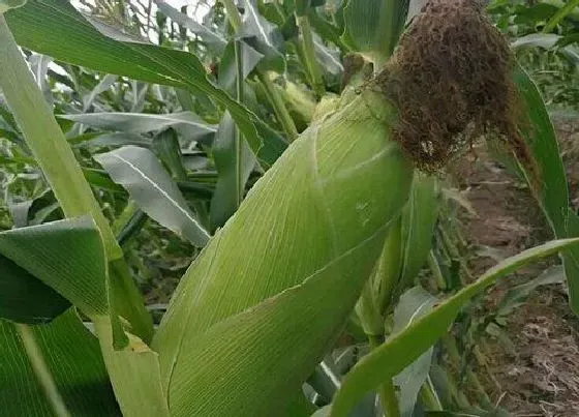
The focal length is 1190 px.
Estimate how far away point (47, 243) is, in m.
0.612
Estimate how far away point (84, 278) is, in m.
0.618
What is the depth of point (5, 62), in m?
0.620
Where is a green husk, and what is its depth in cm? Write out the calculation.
Pixel: (286, 261)
Endpoints: (181, 413), (392, 109)
Size in pixels = √((392 − 181)² + (413 − 109)²) = 370 px
Real size ≈ 20.0 cm
Distance from the camera = focal length × real size ÷ size in pixels = 1190 × 20.0 ÷ 370 = 64.3 cm
